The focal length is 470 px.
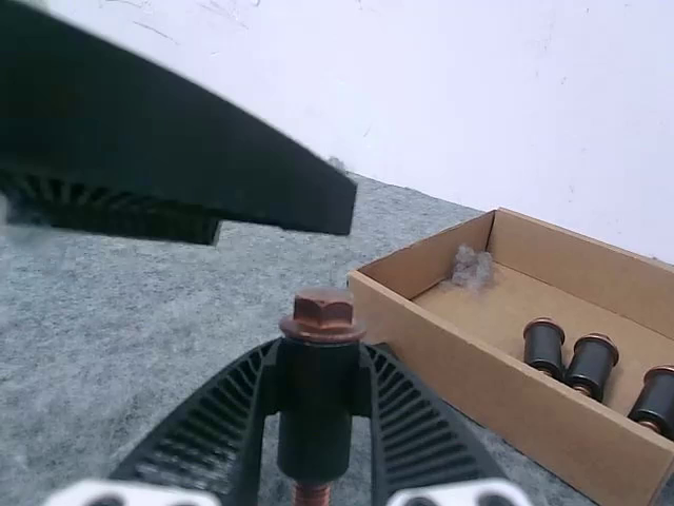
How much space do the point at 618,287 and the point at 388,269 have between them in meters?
0.148

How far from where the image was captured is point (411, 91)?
1.550 feet

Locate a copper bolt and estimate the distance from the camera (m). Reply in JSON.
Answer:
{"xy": [322, 314], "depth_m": 0.111}

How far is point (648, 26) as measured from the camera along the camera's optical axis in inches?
13.36

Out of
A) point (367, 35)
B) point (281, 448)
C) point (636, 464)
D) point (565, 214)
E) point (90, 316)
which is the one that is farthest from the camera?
point (367, 35)

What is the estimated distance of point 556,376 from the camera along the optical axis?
227 mm

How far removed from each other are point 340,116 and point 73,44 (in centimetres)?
48.9

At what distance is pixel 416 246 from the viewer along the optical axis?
0.285m

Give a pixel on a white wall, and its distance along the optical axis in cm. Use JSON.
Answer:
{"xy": [422, 83], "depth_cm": 46.2}

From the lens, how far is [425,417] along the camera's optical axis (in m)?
0.093

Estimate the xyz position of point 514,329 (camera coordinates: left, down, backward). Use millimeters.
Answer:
(-99, 45, -282)

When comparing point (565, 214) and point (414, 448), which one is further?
point (565, 214)

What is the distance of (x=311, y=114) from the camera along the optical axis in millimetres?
562

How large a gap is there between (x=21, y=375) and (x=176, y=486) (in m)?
0.205

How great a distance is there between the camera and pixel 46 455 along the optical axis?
0.190 m

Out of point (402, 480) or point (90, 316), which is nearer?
point (402, 480)

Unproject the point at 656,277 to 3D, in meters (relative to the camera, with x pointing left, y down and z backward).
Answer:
(-0.182, 0.014, -0.279)

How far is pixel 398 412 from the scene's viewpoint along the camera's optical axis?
94 mm

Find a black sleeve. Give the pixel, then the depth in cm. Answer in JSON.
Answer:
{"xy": [313, 417], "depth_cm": 11.5}

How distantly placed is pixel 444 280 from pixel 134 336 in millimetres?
197
